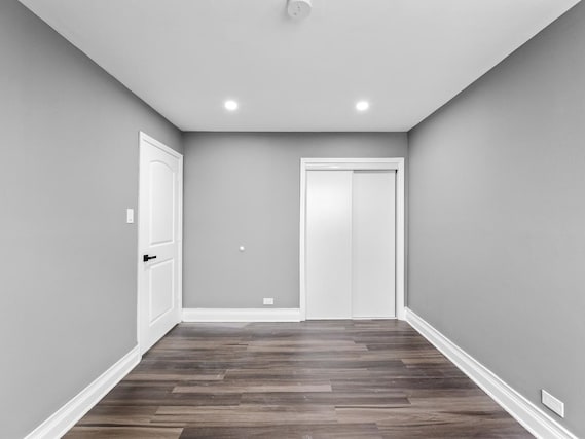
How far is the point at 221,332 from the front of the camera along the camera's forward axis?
3.72m

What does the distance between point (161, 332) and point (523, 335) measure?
332 centimetres

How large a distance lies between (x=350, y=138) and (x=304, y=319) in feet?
7.86

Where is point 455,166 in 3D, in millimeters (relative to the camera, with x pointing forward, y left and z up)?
(2963, -1521, 497)

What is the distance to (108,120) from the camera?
252 centimetres

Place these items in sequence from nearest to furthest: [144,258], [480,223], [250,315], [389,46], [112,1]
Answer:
[112,1] → [389,46] → [480,223] → [144,258] → [250,315]

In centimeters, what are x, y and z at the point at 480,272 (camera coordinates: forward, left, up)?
(255, -151, -43)

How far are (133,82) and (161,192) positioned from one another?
1.20 metres

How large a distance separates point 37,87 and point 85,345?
1.66 meters

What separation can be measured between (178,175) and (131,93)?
1.24m

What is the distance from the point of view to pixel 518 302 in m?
2.12

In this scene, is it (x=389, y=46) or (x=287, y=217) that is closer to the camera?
(x=389, y=46)

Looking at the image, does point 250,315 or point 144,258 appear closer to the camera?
point 144,258

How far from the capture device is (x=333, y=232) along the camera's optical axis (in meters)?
4.15

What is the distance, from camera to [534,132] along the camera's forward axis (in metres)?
1.99

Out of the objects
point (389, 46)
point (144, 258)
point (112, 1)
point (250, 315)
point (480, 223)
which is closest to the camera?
point (112, 1)

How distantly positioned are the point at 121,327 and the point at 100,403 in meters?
0.57

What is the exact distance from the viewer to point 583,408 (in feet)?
5.39

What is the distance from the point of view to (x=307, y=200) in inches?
164

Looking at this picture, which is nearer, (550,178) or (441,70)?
(550,178)

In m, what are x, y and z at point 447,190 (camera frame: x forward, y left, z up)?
(3.12, -1.52, 0.28)

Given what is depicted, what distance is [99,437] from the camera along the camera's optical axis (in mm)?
1944

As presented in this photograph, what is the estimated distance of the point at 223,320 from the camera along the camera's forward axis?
408 centimetres
